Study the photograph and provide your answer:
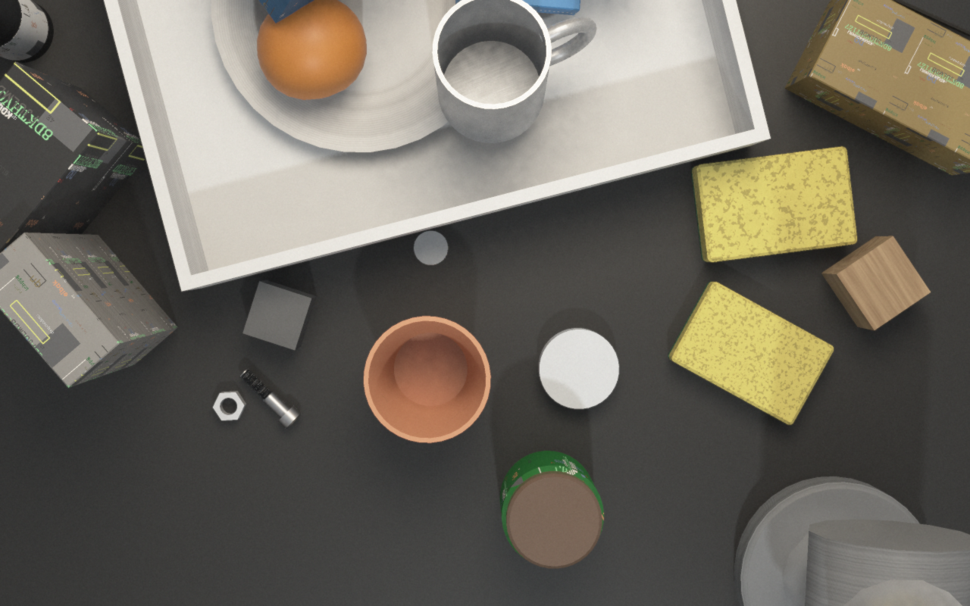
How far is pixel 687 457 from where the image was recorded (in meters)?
1.102

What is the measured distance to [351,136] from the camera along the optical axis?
107.3cm

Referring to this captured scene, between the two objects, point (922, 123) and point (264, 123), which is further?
point (264, 123)

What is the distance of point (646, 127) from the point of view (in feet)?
3.577

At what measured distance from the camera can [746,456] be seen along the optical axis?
1.102 m

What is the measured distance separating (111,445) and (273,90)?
27.6 cm

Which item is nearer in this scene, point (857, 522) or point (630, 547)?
point (857, 522)

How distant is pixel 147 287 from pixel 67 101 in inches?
7.17

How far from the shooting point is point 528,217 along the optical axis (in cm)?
109.5

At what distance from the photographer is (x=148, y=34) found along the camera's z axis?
3.560 ft

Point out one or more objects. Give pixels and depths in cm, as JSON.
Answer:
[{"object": "block", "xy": [876, 282], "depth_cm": 105.2}, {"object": "cap", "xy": [578, 368], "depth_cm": 107.9}]

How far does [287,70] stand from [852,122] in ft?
1.295

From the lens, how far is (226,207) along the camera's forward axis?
109.0cm

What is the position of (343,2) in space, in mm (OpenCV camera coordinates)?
(-99, -209, 1081)

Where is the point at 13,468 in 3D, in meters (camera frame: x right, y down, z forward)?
(-0.334, 0.117, 1.099)

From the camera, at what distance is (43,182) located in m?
0.935

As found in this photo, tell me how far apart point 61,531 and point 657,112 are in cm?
51.5
